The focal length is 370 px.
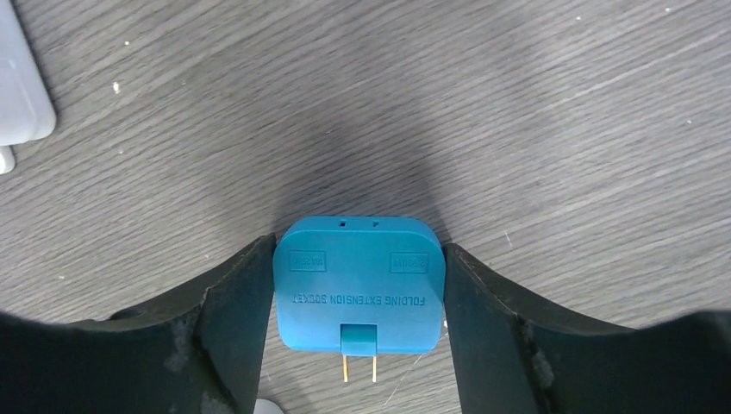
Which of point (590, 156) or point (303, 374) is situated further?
point (303, 374)

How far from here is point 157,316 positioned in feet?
0.239

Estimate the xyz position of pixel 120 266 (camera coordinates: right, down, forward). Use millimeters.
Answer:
(-109, 26, 163)

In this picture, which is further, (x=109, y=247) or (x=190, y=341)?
(x=109, y=247)

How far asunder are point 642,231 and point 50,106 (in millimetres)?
232

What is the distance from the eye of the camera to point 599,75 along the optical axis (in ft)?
0.423

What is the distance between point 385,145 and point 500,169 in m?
0.044

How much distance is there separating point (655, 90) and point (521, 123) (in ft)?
0.154

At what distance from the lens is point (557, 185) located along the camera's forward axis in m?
0.142

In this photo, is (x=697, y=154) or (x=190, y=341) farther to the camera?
(x=697, y=154)

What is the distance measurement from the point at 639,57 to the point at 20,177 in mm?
241

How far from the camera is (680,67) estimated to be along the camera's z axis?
12.7 centimetres

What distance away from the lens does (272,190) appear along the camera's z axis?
0.487 ft

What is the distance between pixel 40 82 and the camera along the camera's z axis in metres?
0.135

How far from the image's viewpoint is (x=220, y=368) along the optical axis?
0.088 meters

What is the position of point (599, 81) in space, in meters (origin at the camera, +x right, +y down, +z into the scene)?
(0.081, -0.045, 0.130)

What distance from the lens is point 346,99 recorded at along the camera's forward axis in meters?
0.136

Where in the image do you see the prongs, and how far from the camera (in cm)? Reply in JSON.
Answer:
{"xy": [374, 369], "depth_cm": 17.0}
